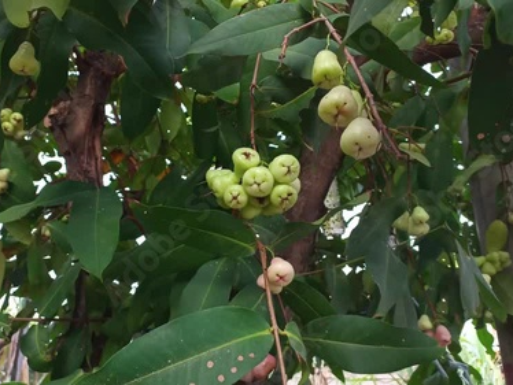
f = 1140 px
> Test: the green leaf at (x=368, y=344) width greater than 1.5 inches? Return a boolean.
True
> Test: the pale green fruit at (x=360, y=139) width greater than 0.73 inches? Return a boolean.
True
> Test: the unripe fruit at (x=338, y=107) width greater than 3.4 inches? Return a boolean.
False
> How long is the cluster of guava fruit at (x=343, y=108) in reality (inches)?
Roughly 4.8 inches.
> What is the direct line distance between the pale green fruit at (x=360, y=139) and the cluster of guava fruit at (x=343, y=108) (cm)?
Roughly 3.9 centimeters.
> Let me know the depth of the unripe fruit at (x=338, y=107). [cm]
Roughly 121.9 centimeters.
